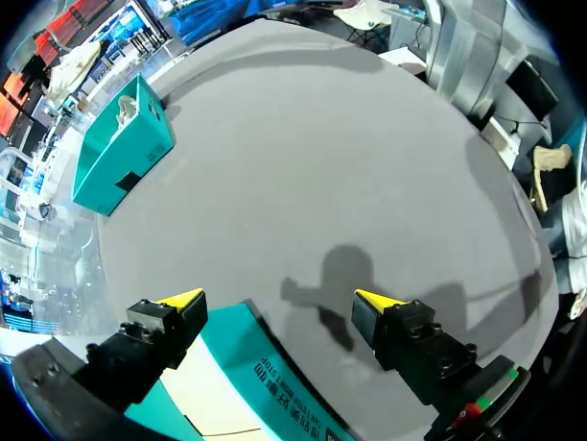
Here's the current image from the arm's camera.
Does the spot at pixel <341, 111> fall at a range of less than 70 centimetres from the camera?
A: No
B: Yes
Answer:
B: Yes
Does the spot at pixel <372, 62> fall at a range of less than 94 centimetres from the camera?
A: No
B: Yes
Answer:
B: Yes
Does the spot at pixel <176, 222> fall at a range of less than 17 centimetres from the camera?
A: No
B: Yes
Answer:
A: No
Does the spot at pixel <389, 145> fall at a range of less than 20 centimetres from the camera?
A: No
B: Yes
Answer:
A: No
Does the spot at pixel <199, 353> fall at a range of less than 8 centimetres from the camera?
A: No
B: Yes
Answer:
A: No
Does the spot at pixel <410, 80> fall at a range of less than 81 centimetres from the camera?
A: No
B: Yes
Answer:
B: Yes
